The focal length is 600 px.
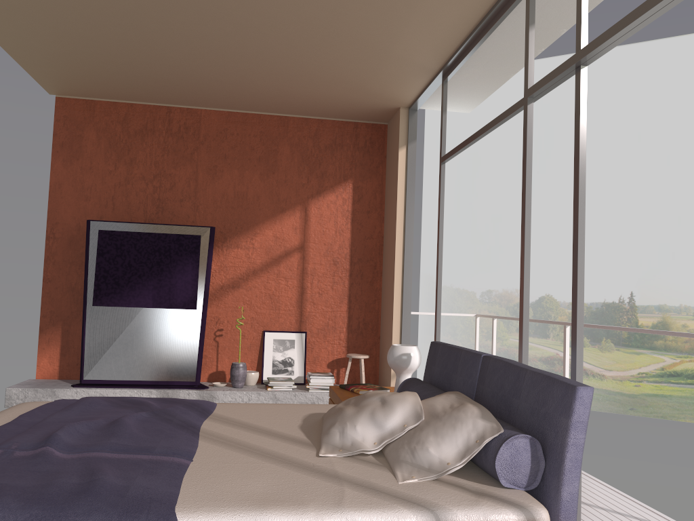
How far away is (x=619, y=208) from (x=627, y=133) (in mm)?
2592

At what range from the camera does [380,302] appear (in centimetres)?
658

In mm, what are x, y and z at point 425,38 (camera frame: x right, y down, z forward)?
(591, -1661, 4499)

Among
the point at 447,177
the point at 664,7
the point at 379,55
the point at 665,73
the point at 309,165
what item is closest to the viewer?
the point at 664,7

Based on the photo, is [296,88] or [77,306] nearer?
[296,88]

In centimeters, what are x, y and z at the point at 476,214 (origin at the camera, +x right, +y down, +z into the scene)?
(500, -180, 2326)

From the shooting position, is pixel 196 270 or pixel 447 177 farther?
pixel 447 177

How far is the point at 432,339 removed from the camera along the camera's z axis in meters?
23.8

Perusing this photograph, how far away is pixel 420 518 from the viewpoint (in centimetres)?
181

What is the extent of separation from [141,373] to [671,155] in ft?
64.5

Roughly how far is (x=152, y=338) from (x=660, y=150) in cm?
1949

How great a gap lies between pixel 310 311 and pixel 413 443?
4.22 meters

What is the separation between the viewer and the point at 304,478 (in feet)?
6.83

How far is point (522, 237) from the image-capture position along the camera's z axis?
3401 millimetres

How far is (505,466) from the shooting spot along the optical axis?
6.73 feet

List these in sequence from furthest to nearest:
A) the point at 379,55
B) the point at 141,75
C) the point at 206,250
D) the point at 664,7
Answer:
the point at 206,250 > the point at 141,75 > the point at 379,55 > the point at 664,7

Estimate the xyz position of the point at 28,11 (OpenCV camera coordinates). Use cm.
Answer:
(-228, -179, 431)

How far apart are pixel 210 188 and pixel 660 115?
18.8 m

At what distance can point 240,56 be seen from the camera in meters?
4.98

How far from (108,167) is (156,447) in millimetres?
4569

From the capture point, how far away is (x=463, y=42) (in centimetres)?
454

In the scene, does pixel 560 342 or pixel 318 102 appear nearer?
pixel 318 102

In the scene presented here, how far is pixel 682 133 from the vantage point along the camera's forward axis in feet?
65.1
